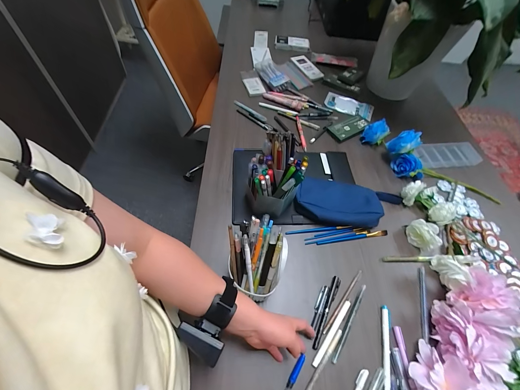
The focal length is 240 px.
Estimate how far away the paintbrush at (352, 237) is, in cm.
55.7
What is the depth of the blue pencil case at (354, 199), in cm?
58.7
